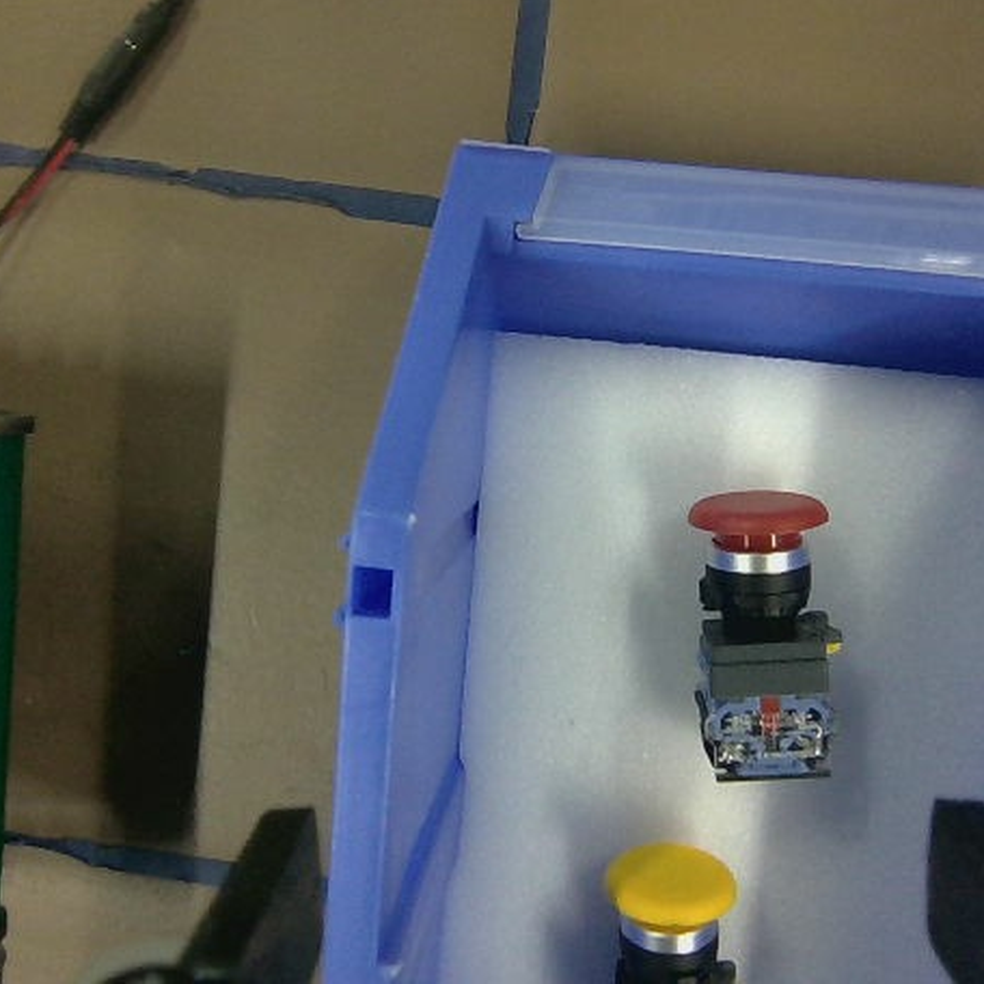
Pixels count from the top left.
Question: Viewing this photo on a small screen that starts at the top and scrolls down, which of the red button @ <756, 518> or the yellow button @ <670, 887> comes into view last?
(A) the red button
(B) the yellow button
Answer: (B)

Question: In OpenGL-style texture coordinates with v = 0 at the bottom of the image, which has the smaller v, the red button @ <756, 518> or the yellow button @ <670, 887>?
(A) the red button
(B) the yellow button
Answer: (B)

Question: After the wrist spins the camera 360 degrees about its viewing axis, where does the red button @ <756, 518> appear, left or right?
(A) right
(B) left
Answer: (A)

